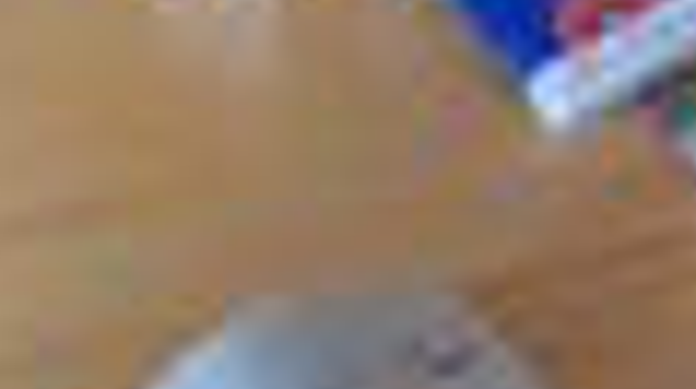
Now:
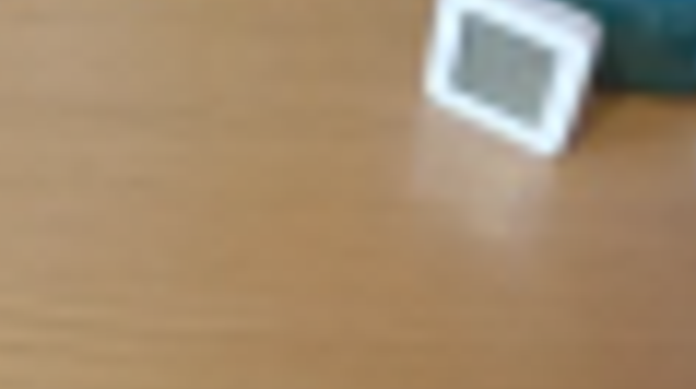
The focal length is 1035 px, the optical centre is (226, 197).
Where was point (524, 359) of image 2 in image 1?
[259, 108]
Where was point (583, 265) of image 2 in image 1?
[298, 41]
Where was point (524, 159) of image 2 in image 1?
out of view
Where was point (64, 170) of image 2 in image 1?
out of view
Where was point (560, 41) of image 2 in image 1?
out of view
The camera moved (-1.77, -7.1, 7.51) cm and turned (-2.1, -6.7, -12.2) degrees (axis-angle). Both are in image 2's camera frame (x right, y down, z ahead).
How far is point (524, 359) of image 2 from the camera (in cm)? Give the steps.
Match in image 1: (259, 108)
Lens distortion: too large to triangulate
Depth by eye ≈ 23.7 cm
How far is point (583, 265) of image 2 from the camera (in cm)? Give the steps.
Match in image 1: (298, 41)
Lens distortion: too large to triangulate
Depth by eye ≈ 25.5 cm
